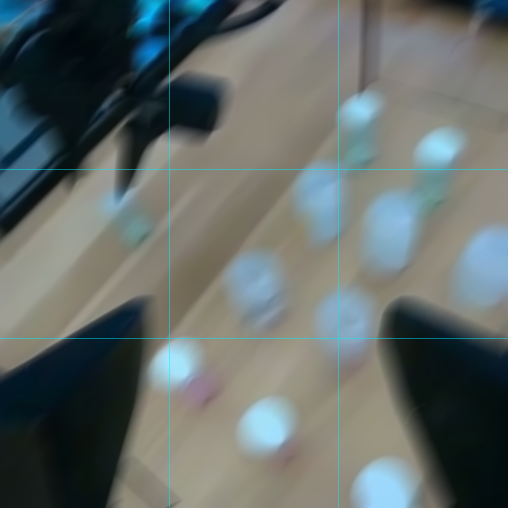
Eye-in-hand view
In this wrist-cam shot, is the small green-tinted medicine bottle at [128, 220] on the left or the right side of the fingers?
Left
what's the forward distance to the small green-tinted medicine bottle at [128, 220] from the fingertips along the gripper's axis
Around 0.34 m
